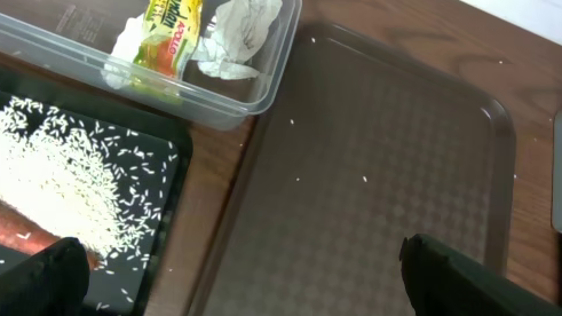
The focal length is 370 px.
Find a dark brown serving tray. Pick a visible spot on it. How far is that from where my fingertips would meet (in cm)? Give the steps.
Where the fingertips would meet: at (238, 256), depth ≈ 9.5 cm
Dark brown serving tray: at (380, 159), depth ≈ 40.9 cm
Ahead = object depth - fingertip depth = 40.9 - 9.5 = 31.4 cm
Right of the fingertips ≈ 15.4 cm
Down from the fingertips ≈ 0.5 cm
Straight-line distance = sqrt(ahead^2 + right^2 + down^2) = sqrt(31.4^2 + 15.4^2 + 0.5^2) = 35.0 cm
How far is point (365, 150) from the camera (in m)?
0.409
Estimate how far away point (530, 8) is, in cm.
48.9
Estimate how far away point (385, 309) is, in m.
0.362
